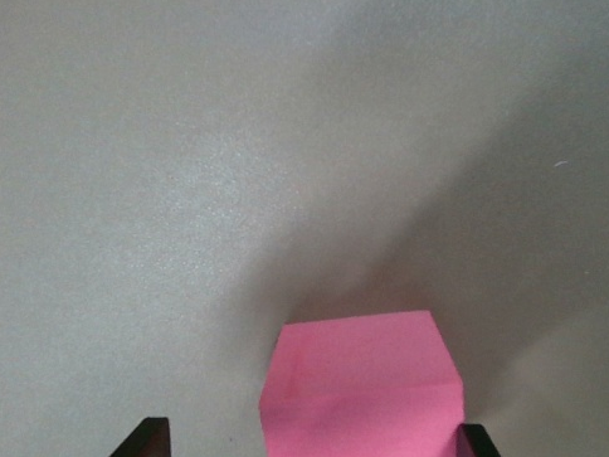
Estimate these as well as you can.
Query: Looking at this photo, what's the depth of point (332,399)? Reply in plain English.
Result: Point (332,399) sits 0.137 metres from the camera.
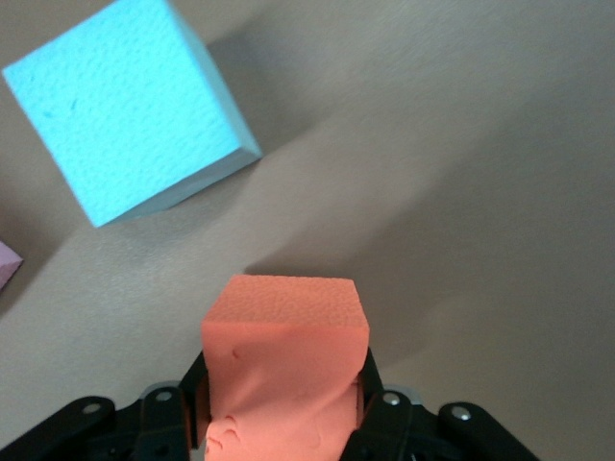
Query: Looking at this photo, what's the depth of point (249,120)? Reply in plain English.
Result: Point (249,120) sits 0.182 metres from the camera.
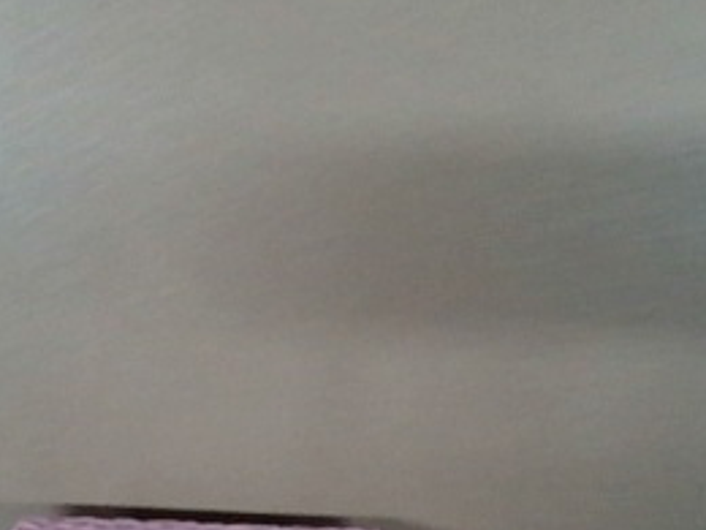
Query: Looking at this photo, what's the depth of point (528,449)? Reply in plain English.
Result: Point (528,449) sits 0.181 metres from the camera.
